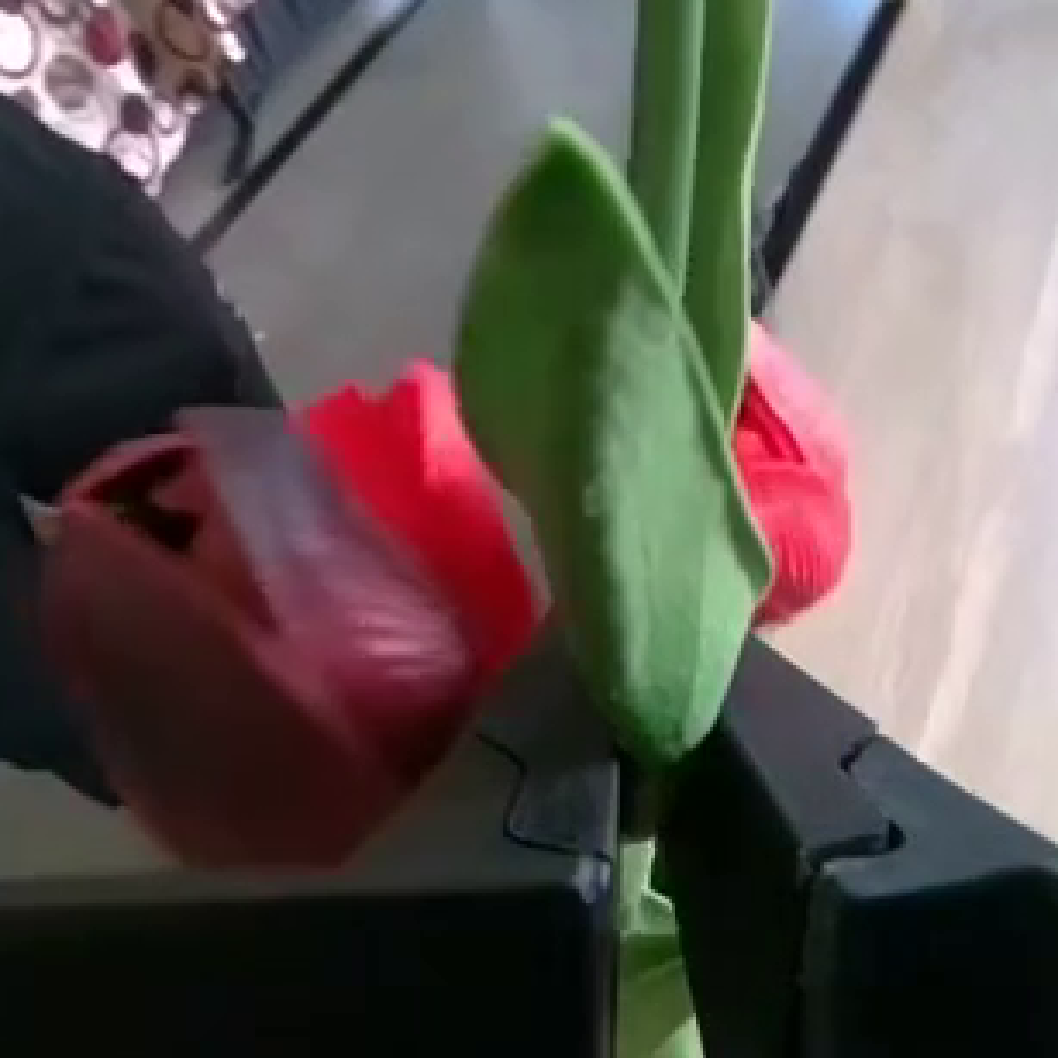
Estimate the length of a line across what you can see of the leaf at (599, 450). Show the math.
True size ≈ 1.6 cm
Edges: (513, 491), (713, 398)
Apparent size = √((713 - 513)² + (491 - 398)²) = 221 px
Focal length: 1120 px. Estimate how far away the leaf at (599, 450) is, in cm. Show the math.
Depth = focal length × true size / apparent size = 1120 × 1.6 / 221 = 8.1 cm
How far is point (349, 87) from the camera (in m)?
2.578
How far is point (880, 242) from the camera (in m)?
0.574
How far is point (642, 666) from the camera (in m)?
0.080
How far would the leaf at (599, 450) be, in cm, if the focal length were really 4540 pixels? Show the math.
Depth = focal length × true size / apparent size = 4540 × 1.6 / 221 = 32.9 cm
